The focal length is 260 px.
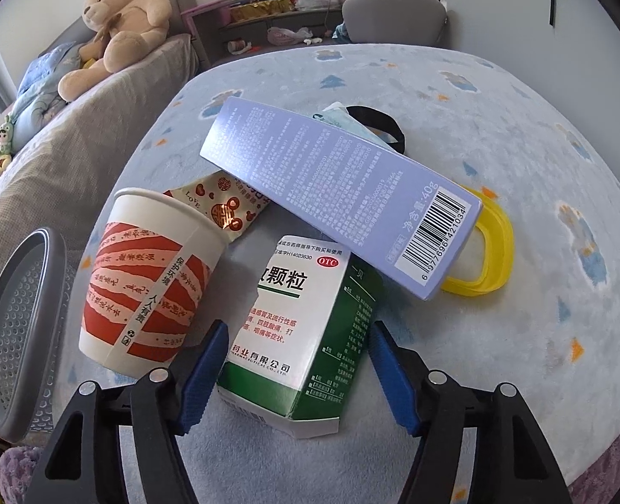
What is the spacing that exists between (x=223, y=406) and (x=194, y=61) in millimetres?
1610

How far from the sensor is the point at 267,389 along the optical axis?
88 mm

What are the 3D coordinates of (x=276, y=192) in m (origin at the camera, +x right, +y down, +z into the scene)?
(-0.015, -0.027, 0.118)

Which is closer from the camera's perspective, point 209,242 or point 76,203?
point 209,242

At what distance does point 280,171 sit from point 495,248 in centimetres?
13.1

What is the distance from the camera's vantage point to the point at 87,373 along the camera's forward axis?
0.392 ft

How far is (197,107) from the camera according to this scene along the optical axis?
30.3 centimetres

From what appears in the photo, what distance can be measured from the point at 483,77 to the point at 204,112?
461 millimetres

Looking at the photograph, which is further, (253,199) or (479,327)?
(253,199)

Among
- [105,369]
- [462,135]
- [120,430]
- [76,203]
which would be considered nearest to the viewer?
[120,430]

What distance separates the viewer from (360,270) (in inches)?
4.61

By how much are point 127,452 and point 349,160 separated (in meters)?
0.20

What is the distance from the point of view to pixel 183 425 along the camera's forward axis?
58 millimetres

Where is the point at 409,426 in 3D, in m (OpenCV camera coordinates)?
(0.031, 0.053, 0.063)

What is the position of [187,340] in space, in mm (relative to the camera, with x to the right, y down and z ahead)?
(-69, 50, 130)

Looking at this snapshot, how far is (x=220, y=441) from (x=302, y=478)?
0.04 metres

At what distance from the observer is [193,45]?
1.03 m

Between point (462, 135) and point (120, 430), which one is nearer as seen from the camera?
point (120, 430)

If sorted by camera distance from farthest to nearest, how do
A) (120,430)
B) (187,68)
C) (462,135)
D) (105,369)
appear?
(187,68)
(462,135)
(105,369)
(120,430)

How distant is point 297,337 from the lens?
9.8 cm

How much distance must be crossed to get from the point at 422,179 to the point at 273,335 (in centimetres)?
8.4

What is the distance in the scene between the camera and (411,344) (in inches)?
4.60

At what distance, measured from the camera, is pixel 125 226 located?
0.10m
